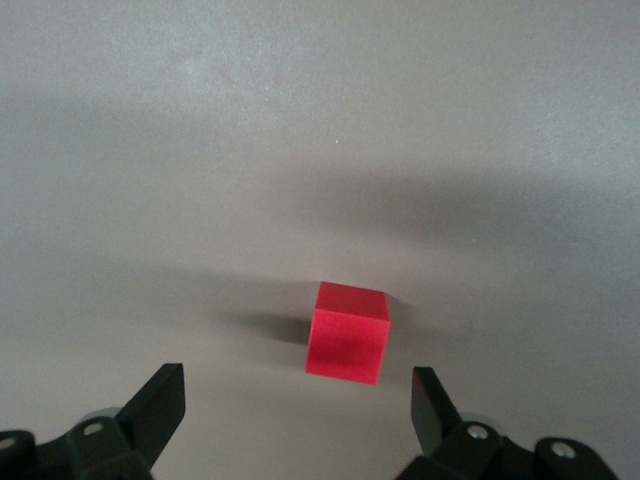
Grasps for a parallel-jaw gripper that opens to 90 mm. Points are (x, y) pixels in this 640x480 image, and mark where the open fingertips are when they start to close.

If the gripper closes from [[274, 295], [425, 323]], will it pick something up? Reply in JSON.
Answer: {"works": true}

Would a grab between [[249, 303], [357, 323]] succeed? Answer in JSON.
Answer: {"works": false, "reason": "finger_hits_object"}

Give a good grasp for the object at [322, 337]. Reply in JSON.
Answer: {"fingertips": [[293, 310], [403, 328]]}

